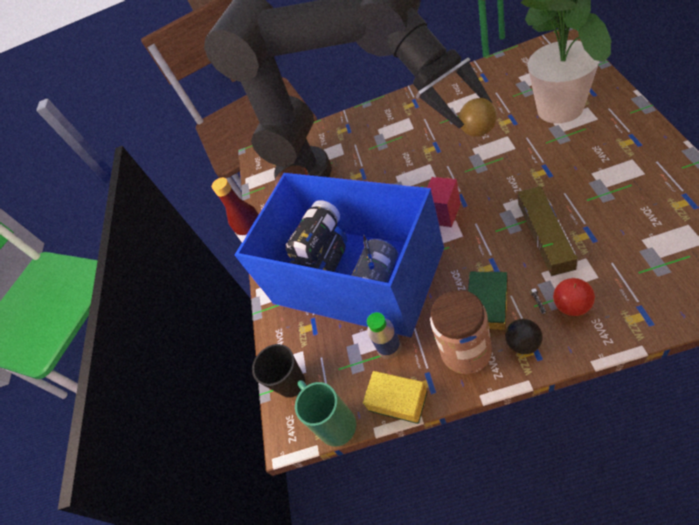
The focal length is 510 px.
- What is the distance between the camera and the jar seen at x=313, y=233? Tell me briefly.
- I'd estimate 89.9 cm.
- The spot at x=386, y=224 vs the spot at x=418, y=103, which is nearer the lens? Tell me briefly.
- The spot at x=386, y=224, I think.
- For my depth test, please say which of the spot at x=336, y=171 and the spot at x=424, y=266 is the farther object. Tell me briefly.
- That's the spot at x=336, y=171.
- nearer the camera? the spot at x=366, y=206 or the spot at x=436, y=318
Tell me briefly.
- That would be the spot at x=436, y=318.
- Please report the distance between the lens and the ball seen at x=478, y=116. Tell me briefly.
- Looks like 88.8 cm.
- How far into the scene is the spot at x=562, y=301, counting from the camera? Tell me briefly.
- 80.5 cm, roughly.
